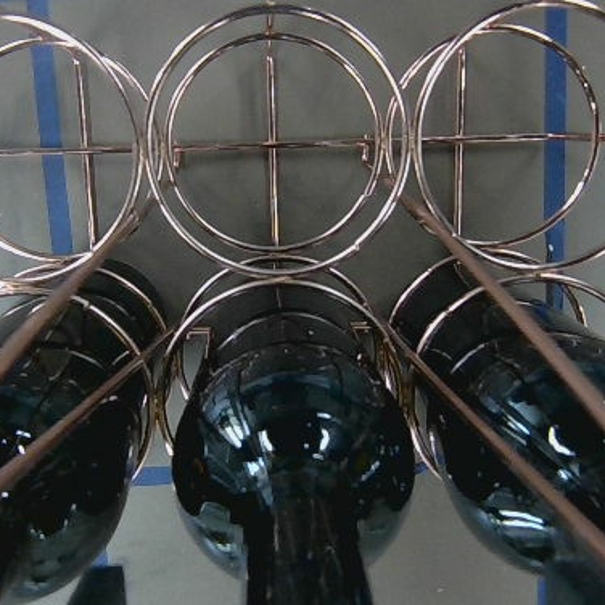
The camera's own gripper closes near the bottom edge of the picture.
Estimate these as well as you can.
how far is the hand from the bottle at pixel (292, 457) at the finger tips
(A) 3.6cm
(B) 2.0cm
(A) 3.6cm
